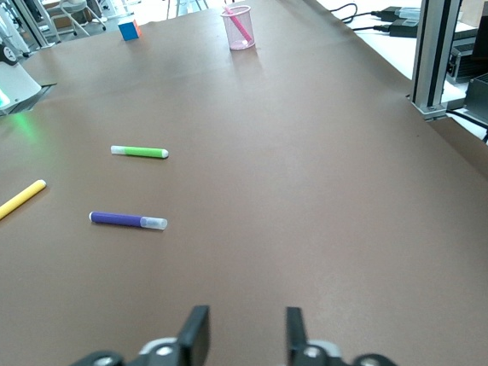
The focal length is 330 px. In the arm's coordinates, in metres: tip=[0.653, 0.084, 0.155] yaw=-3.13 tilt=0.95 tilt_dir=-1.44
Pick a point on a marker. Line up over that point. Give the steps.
Marker: pixel (107, 217)
Where the gripper would land: below the picture
Gap right in the picture ≈ -0.255 m
Gap up in the picture ≈ 0.267 m
Picture right, in the arm's axes = (cos(yaw), sin(yaw)) = (cos(-3.13), sin(-3.13)) = (-1.000, -0.012)
Picture up, in the arm's axes = (-sin(yaw), cos(yaw)) = (0.012, -1.000)
Move = gap right × picture right + gap up × picture up = -0.255 × (-1.000, -0.012) + 0.267 × (0.012, -1.000) = (0.258, -0.264) m
Target = tip + move = (0.653, 0.084) + (0.258, -0.264) = (0.911, -0.180) m
Length of the move = √(0.258² + (-0.264)²) = 0.369 m
Already lined up (within 0.02 m)? 0.369 ≥ 0.02, so no
